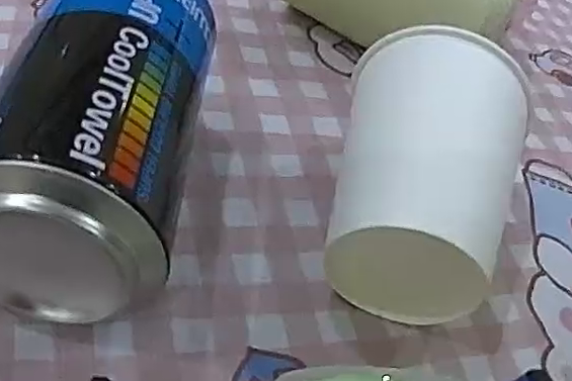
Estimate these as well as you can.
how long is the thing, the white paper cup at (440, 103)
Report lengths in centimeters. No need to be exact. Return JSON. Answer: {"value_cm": 11}
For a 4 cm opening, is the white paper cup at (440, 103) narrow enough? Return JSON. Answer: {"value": false}
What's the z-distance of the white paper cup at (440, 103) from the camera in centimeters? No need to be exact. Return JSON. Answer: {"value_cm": 20}
